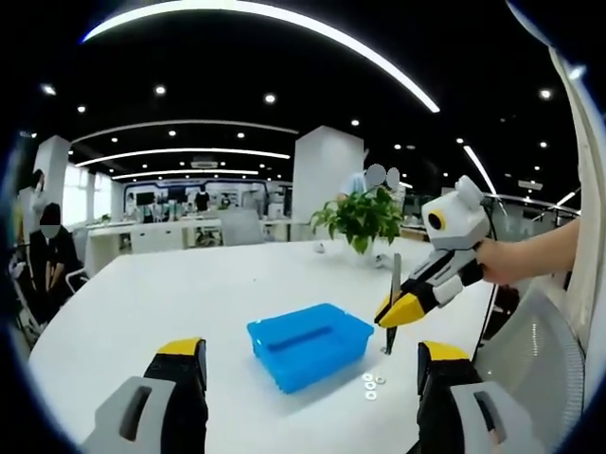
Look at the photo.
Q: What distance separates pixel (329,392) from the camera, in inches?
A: That's 8.6 in.
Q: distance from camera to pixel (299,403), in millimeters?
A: It's 196 mm away.
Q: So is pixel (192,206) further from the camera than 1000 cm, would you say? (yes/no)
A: No
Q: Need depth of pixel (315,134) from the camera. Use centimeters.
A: 307.5 cm from the camera.
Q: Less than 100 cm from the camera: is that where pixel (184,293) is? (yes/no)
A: Yes
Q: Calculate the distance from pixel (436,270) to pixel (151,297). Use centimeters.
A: The distance is about 63.6 cm.
